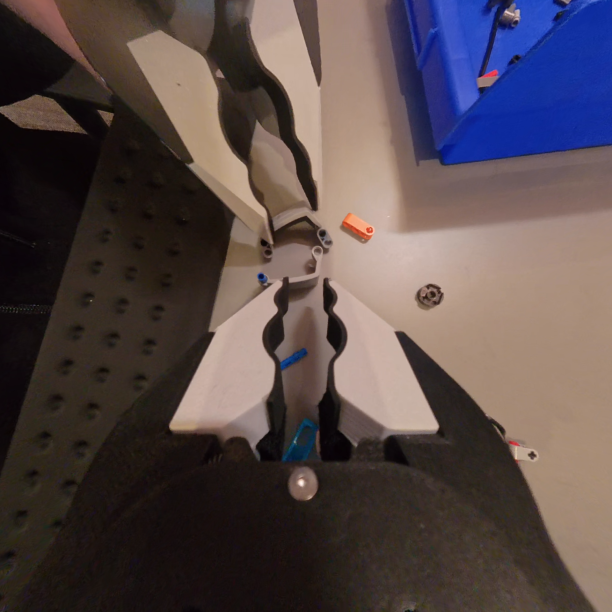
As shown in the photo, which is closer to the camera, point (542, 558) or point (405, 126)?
point (542, 558)

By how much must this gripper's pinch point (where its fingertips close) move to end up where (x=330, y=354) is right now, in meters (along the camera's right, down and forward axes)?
(0.016, 0.048, 0.024)

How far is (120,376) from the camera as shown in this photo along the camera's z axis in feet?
0.514

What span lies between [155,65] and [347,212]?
5.10 inches

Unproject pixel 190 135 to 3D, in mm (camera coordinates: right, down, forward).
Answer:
(-51, -75, 114)

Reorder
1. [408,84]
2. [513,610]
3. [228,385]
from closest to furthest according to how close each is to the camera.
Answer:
1. [513,610]
2. [228,385]
3. [408,84]

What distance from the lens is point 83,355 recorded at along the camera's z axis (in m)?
0.159

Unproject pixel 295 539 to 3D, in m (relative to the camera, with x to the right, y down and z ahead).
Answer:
(-0.002, 0.039, 0.043)

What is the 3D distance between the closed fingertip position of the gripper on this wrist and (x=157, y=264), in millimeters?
99

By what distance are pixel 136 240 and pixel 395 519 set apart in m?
0.195

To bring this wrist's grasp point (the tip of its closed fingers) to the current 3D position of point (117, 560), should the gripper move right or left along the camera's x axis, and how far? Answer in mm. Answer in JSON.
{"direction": "left", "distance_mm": 30}

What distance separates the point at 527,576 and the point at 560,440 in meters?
0.186

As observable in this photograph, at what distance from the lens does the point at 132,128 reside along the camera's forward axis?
0.180 meters

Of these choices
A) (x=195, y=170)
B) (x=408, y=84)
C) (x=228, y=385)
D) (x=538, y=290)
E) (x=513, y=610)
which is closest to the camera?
(x=513, y=610)

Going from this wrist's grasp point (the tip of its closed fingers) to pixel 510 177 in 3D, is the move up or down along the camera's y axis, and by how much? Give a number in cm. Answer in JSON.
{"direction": "up", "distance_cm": 8.0}

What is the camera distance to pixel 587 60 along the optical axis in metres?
0.113

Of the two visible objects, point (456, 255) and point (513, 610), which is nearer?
point (513, 610)

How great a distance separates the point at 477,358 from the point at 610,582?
14.7 cm

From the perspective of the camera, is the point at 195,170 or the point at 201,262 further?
the point at 201,262

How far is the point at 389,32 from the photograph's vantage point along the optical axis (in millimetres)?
209

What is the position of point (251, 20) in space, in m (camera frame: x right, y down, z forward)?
(-0.023, -0.118, 0.106)

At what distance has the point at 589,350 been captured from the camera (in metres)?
0.172

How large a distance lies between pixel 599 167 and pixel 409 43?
0.173 metres

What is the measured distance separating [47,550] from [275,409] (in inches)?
7.33

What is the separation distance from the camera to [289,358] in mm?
172

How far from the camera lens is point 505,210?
0.187 meters

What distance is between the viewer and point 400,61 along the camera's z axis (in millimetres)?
205
